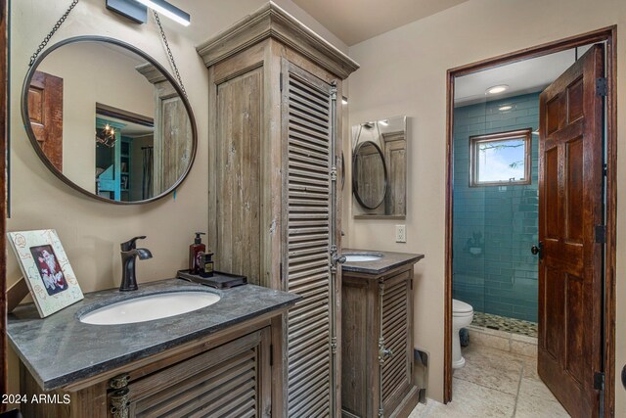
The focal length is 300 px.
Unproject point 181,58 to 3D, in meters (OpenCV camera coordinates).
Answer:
(-0.61, -0.70, 1.41)

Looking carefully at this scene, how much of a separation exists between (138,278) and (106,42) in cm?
93

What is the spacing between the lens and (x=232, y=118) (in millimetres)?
1409

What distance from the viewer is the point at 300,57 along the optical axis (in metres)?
1.37

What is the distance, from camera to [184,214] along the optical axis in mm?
1418

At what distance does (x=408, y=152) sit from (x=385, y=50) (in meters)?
0.83

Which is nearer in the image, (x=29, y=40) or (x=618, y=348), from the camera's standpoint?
(x=29, y=40)

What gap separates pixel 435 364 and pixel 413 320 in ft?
1.16

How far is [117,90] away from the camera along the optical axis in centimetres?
121

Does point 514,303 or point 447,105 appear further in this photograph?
point 514,303

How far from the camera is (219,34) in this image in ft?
4.43

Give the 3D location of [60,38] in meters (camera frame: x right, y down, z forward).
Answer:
(-0.88, -0.59, 1.06)

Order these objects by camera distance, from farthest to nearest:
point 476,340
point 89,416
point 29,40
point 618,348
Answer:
point 476,340
point 618,348
point 29,40
point 89,416

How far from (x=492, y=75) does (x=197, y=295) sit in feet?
9.81

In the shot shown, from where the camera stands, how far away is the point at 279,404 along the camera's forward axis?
112 centimetres

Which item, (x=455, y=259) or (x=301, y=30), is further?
(x=455, y=259)

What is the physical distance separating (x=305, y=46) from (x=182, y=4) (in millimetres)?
613

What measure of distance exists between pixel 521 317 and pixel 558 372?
46.5 inches

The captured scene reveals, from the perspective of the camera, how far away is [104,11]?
117 centimetres

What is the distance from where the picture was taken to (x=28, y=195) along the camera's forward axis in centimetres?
99

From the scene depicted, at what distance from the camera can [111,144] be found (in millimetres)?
1189

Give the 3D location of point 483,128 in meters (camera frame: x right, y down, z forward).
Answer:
(1.87, -0.88, 3.33)

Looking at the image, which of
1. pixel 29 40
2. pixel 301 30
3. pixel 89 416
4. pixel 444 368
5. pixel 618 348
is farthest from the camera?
pixel 444 368
